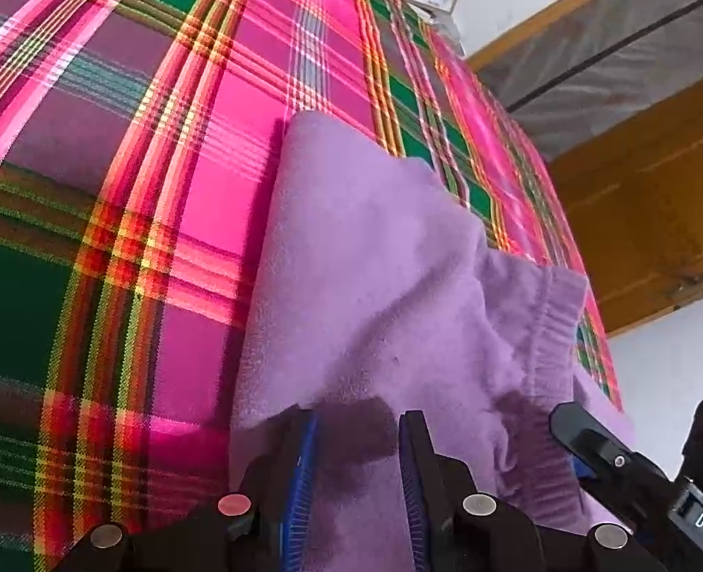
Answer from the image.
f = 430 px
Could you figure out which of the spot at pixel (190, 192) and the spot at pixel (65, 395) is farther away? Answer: The spot at pixel (190, 192) is the farther one.
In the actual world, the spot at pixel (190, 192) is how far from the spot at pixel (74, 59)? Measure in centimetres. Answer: Close to 8.0 centimeters.
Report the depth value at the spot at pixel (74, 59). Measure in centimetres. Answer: It's about 12.8 centimeters away.
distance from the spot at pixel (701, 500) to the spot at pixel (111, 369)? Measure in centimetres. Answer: It comes to 22.4 centimeters.
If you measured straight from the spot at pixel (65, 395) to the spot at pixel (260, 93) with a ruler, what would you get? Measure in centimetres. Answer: About 17.1 centimeters apart.
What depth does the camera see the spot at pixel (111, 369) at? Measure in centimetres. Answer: About 10.3 centimeters.
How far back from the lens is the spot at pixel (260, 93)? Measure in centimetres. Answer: Somewhere near 20.4 centimeters.
